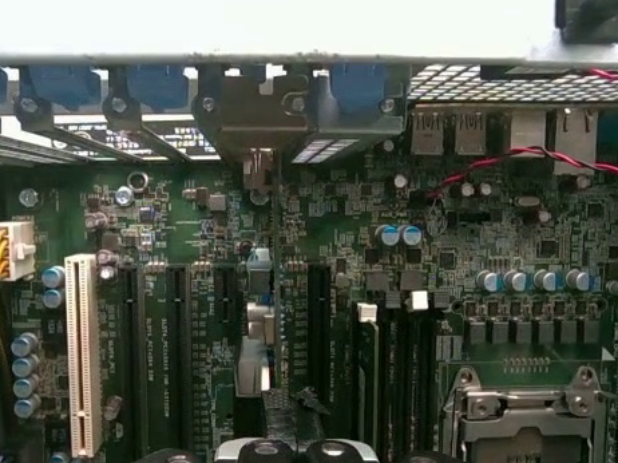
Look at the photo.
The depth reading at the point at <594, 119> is 212 mm.
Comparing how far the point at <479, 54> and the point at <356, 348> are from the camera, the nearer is the point at <479, 54>.
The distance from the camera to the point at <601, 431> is 250 mm.
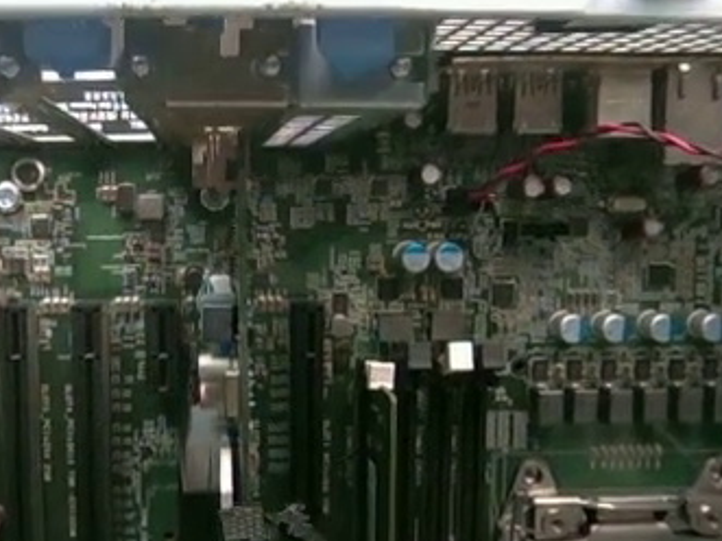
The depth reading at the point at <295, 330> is 245 mm.
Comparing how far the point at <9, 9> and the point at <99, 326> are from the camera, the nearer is the point at <9, 9>.
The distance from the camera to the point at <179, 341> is 240 mm.
